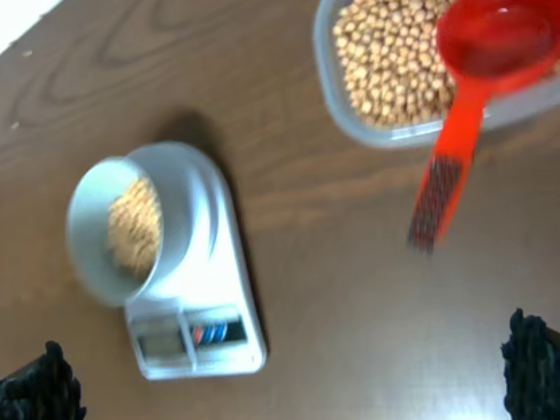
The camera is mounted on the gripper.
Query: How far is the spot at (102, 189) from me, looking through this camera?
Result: About 390 mm
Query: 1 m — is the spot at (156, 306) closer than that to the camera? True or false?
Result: True
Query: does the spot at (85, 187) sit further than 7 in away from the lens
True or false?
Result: True
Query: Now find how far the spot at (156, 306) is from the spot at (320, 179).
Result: About 204 mm
